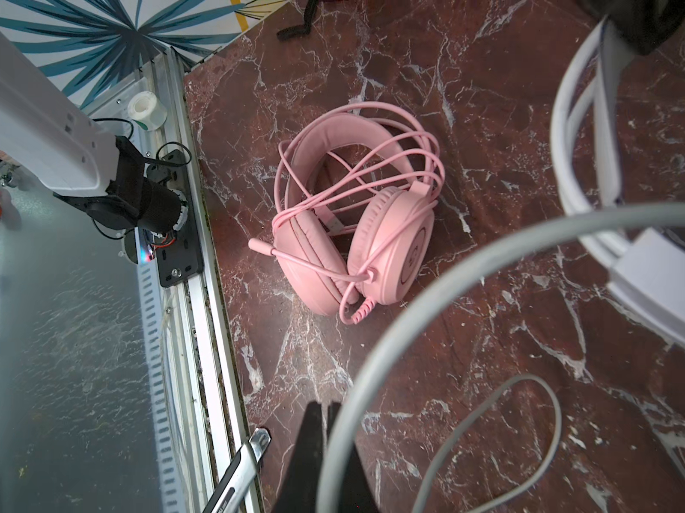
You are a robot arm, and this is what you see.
the spot at [268, 488] z-depth: 31.9 cm.
3D distance between the spot at [268, 488] and the spot at [90, 268]: 42.5 cm.
dist the spot at [656, 459] to the spot at [478, 206]: 23.1 cm.
the spot at [313, 25] depth from viewpoint: 41.9 cm.
depth reading for the spot at [632, 498]: 24.4 cm.
camera-to-spot at [90, 268] distance: 45.2 cm.
larger camera distance the spot at [478, 206] or the spot at [121, 38]: The spot at [121, 38].
the spot at [656, 459] camera range: 24.4 cm.
